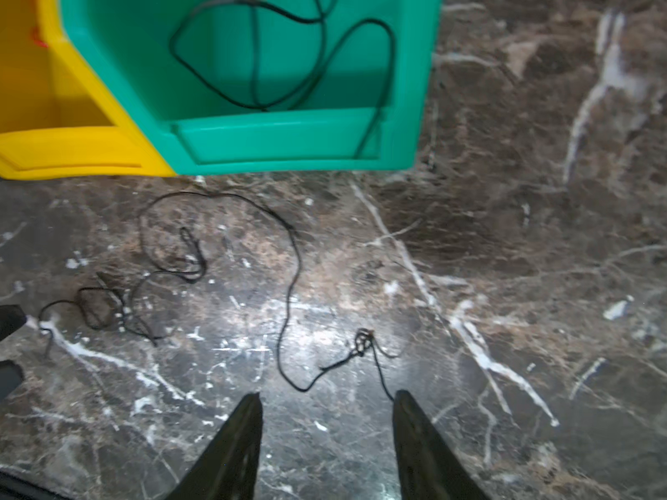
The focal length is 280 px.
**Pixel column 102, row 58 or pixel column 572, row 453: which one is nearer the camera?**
pixel column 102, row 58

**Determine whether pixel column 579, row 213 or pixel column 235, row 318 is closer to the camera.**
pixel column 579, row 213

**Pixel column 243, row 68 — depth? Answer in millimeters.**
156 millimetres

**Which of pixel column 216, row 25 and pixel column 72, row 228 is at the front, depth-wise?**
pixel column 216, row 25

